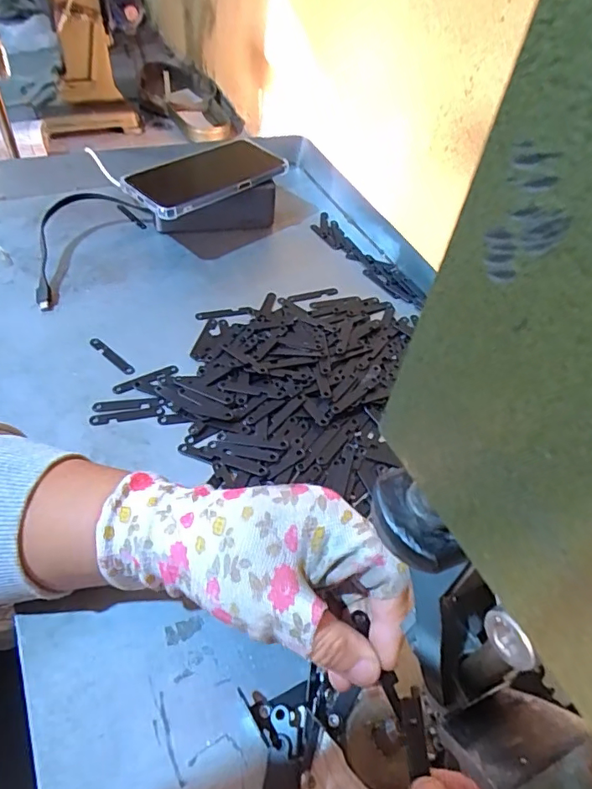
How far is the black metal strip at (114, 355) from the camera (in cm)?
42.2
